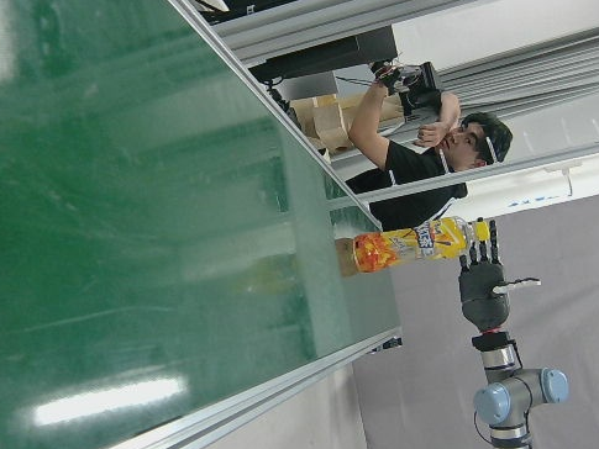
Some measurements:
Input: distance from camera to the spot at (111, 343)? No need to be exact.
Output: 23 cm
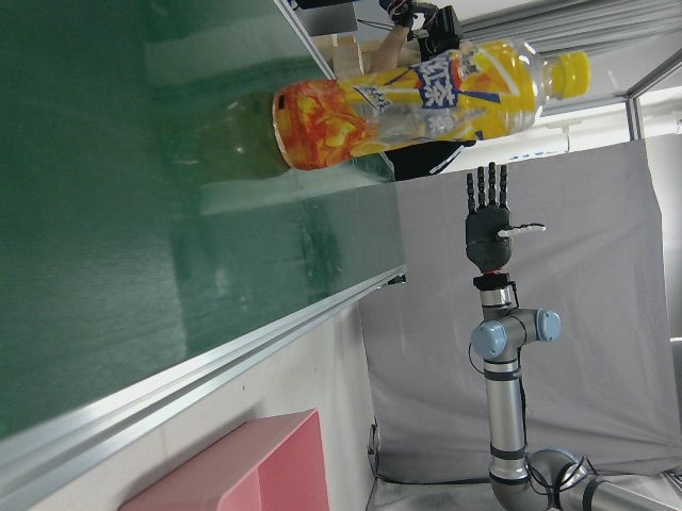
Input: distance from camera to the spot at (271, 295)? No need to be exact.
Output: 32 cm
